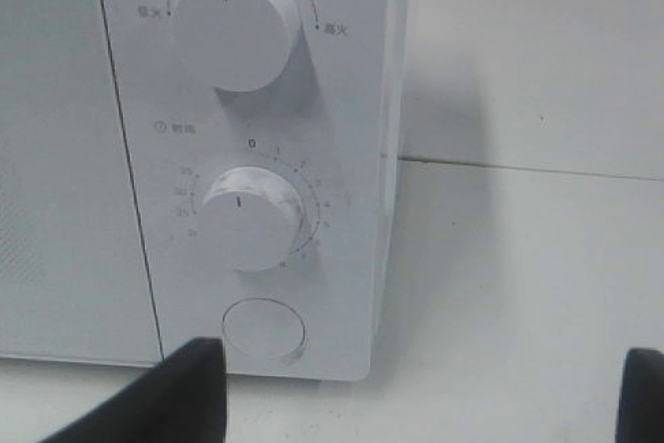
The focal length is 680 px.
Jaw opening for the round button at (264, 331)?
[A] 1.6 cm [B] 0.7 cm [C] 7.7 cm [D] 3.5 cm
[D] 3.5 cm
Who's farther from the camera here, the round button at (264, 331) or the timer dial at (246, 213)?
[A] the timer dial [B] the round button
[B] the round button
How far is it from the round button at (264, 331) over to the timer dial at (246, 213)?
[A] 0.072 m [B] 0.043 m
[A] 0.072 m
